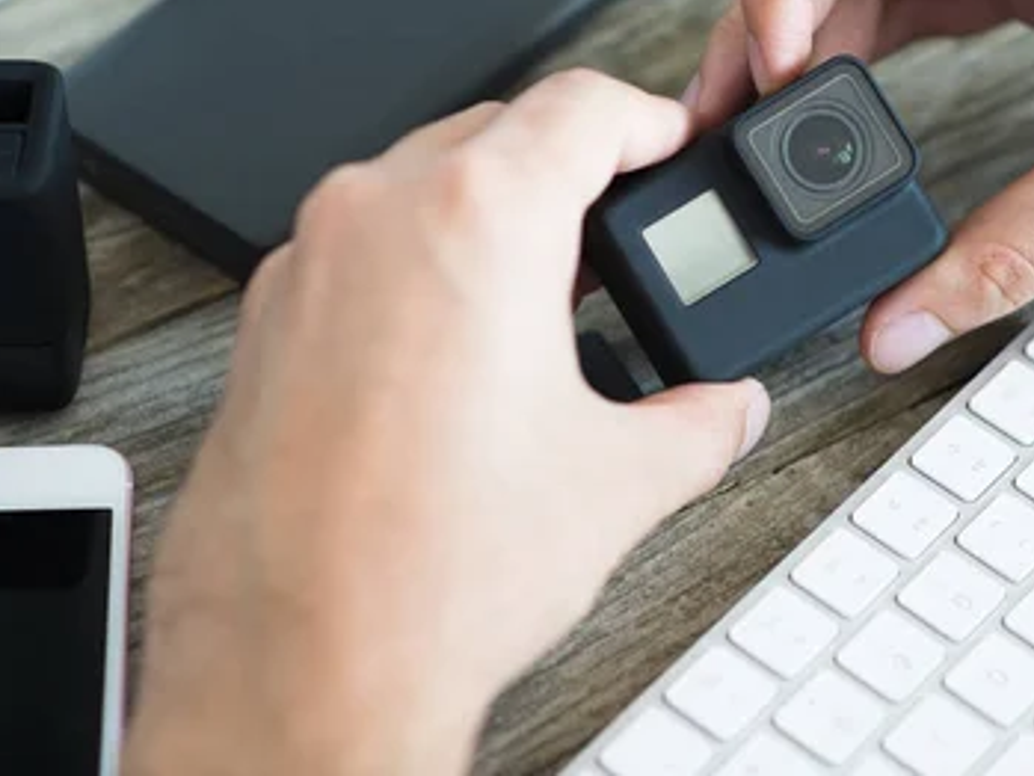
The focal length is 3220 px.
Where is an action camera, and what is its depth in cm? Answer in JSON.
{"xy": [765, 229], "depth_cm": 56.1}
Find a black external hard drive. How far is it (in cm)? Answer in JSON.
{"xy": [371, 13], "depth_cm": 63.5}
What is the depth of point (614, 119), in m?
0.544
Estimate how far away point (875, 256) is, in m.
0.567
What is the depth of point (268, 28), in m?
0.631
